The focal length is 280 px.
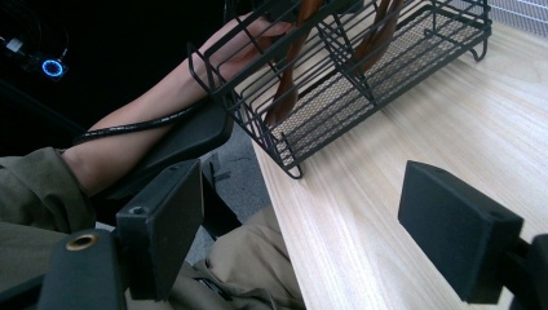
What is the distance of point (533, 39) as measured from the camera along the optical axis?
0.226 meters

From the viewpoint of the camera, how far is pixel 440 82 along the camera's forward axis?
0.253 m

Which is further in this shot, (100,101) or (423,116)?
(100,101)

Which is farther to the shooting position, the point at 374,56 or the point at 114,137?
the point at 114,137

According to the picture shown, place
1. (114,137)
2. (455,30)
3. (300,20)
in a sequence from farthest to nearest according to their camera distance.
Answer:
(114,137), (455,30), (300,20)

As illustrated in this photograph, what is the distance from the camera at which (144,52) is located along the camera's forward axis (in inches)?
41.23

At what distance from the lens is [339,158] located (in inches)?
10.63

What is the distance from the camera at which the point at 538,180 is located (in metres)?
0.176

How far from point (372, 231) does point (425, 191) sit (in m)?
0.140

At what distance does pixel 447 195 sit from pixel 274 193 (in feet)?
0.726

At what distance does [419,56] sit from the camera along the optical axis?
26.1 cm

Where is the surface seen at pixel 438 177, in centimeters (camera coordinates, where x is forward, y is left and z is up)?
(8.2, -4.9, -0.7)

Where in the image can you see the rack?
[349, 78]

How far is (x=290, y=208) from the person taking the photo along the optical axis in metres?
0.270

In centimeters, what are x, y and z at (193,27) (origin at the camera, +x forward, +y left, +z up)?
(103.8, 29.8, 47.1)

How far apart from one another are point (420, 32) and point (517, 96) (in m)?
0.127

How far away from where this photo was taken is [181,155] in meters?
0.363

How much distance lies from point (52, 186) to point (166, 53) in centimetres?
84.6
